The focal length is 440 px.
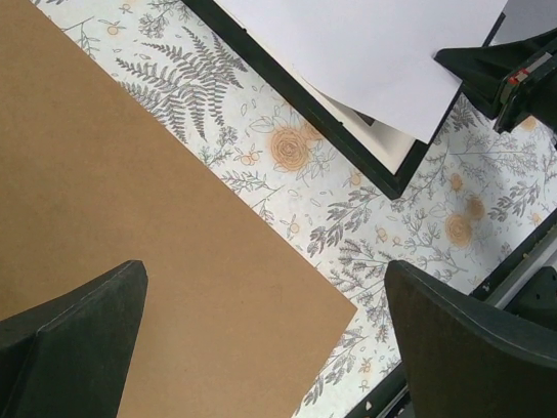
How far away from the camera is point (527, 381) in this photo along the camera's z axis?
69mm

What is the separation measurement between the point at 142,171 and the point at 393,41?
30.1 cm

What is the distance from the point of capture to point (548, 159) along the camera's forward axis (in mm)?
591

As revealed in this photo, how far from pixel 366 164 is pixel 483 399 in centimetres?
37.9

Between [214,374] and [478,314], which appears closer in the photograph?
[478,314]

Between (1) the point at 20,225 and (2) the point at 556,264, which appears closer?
(1) the point at 20,225

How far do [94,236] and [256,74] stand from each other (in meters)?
0.213

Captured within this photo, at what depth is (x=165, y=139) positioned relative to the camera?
37.6 centimetres

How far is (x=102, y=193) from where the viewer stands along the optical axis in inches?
13.64

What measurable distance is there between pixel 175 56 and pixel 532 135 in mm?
475

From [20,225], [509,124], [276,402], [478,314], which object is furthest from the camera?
[509,124]

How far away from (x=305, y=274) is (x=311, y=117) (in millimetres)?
155

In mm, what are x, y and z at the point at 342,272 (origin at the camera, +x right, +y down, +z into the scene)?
(61, 60, 423)

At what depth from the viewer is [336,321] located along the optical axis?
40.9 centimetres

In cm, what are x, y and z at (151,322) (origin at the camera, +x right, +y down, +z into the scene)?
(-10.0, 8.8, 34.2)

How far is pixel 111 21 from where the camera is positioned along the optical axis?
377mm

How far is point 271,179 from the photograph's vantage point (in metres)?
0.412

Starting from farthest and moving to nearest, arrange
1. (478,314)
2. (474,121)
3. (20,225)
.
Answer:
1. (474,121)
2. (20,225)
3. (478,314)

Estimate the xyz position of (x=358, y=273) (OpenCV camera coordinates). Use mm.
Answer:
(78, 62, 430)

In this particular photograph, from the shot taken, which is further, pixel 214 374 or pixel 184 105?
pixel 184 105

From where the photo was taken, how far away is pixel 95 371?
0.344 feet

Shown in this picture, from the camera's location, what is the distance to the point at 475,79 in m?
0.426

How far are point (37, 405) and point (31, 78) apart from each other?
332mm
